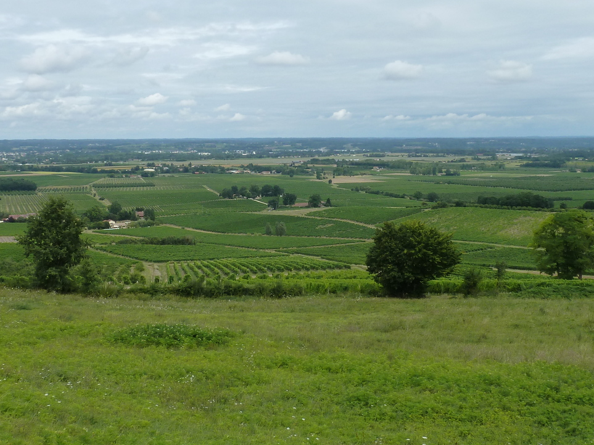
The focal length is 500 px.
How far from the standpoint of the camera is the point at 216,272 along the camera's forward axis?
63.5 meters

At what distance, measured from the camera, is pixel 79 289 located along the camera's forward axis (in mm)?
32967

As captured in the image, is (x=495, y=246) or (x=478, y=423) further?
(x=495, y=246)

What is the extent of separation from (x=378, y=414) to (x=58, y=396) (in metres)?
6.99

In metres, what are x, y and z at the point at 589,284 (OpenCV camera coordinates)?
(20.93, 4.43, 35.81)

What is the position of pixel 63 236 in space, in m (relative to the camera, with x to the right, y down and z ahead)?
(-14.50, 0.85, 31.59)

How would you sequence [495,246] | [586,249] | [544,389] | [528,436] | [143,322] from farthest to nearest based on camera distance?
[495,246] → [586,249] → [143,322] → [544,389] → [528,436]

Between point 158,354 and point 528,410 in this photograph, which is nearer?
point 528,410

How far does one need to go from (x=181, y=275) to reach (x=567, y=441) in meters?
57.4

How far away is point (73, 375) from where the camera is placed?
13.1 meters

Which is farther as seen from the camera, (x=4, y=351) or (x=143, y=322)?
(x=143, y=322)

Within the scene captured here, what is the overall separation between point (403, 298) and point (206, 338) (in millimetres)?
20187

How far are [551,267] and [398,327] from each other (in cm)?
3647

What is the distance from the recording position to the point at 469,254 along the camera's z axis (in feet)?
238

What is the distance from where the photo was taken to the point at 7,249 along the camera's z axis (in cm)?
7999

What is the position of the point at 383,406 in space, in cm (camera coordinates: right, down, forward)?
(200, 423, 1175)

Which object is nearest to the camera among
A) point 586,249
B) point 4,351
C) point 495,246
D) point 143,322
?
point 4,351

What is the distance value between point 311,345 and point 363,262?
178 ft

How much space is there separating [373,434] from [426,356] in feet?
19.7

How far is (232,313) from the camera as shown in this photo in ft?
85.6

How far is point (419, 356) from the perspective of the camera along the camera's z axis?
15670 mm

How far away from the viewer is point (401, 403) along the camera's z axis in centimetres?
1186

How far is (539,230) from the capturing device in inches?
1982
